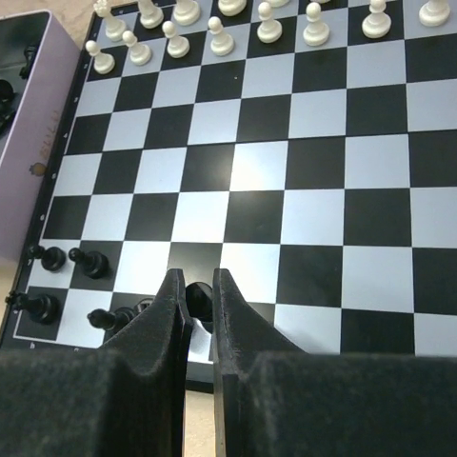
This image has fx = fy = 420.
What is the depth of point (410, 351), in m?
0.181
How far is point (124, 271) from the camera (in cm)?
24.3
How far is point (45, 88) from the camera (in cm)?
29.5
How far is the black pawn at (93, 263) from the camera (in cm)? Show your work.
Physical size: about 2.2 cm
Opposite edges: (78, 249), (104, 274)
Apparent size = sqrt((104 - 78)^2 + (274 - 249)^2) = 36 px
Distance from the camera = focal length * physical size / apparent size = 420 * 2.2 / 36 = 25.7 cm
